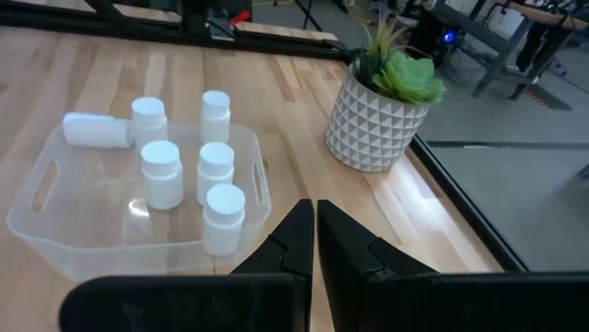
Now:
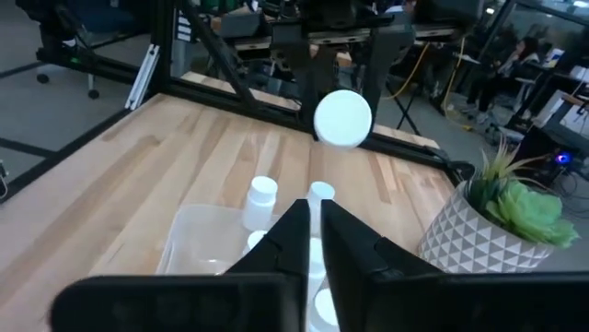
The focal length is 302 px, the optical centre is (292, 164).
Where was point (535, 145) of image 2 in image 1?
[426, 29]
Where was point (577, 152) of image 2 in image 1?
[459, 29]
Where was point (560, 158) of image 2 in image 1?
[446, 37]
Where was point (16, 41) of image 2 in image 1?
out of view
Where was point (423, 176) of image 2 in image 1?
[324, 70]
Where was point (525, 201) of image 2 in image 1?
[403, 67]
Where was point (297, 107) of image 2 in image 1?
[179, 18]
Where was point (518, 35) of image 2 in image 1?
out of view
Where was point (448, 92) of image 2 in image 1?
out of view
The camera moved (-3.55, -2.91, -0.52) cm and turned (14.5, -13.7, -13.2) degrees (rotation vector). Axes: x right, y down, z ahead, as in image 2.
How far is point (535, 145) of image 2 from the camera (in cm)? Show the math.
In image 1: (426, 29)
Lens distortion: small
With the camera's turn undone = (426, 29) rotated by (-14.5, 13.7, 13.2) degrees = (533, 144)
Parallax in x = 533 - 535 = -2 px, too small to triangulate
Depth: about 312.3 cm
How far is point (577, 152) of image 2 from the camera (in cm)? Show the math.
In image 1: (459, 29)
Lens distortion: small
With the camera's turn undone = (459, 29) rotated by (-14.5, 13.7, 13.2) degrees = (576, 150)
Parallax in y = 150 - 152 = -2 px, too small to triangulate
Depth: about 289.9 cm
